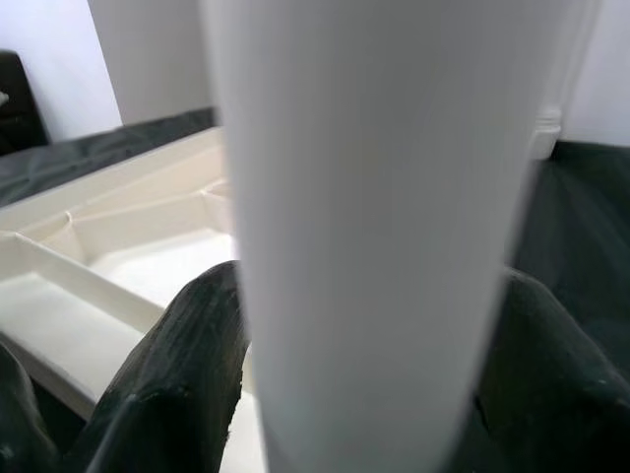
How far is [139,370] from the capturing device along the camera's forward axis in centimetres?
5.8

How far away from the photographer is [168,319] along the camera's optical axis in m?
0.07

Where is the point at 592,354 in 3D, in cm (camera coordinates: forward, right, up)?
(6.0, 4.1, -1.8)

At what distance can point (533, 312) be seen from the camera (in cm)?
6.3

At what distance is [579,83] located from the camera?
18.05 inches

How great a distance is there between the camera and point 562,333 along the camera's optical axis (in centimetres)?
6.3

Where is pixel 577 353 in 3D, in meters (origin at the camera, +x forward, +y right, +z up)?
(0.060, 0.040, -0.018)

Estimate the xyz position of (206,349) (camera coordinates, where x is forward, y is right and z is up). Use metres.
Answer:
(0.062, -0.017, -0.018)

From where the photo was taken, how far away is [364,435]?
0.06 metres

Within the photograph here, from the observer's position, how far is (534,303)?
0.06 m

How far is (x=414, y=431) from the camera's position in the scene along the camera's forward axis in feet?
0.21

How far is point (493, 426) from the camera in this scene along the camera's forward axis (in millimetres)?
67
